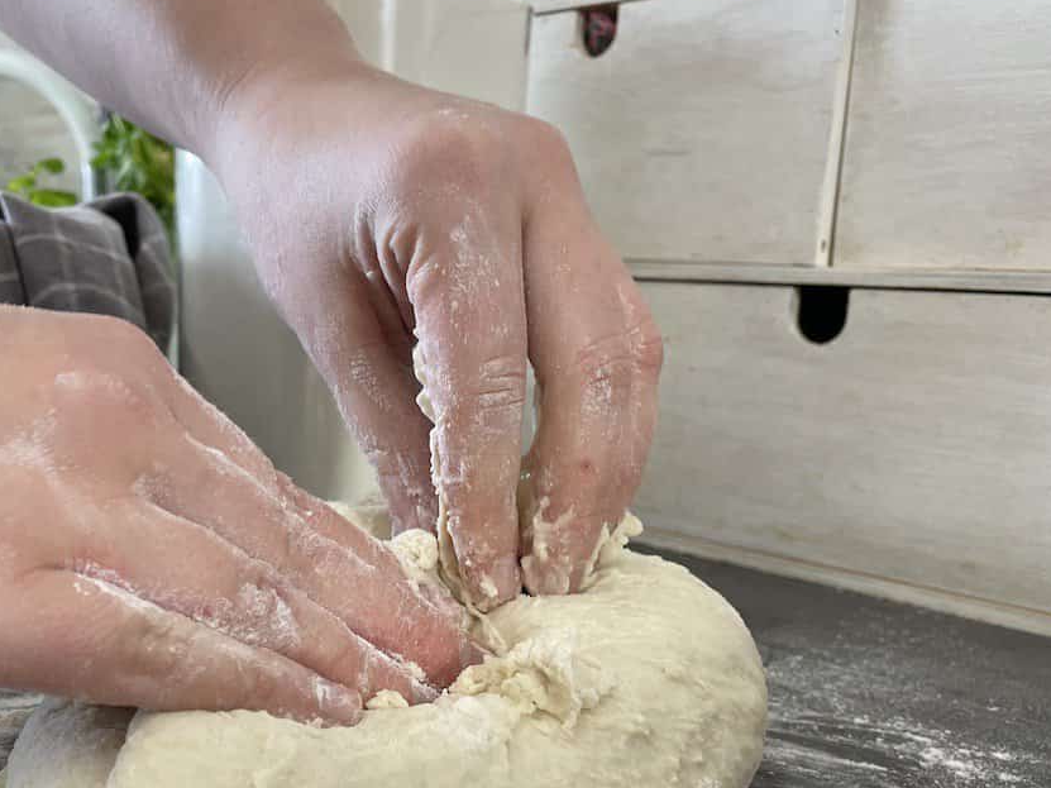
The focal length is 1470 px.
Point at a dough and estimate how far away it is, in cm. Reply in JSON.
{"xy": [400, 784], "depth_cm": 35.0}
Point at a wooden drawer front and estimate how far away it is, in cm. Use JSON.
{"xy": [706, 116], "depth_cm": 68.4}
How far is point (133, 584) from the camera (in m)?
0.326
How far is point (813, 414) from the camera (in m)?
0.657
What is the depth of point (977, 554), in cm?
61.0
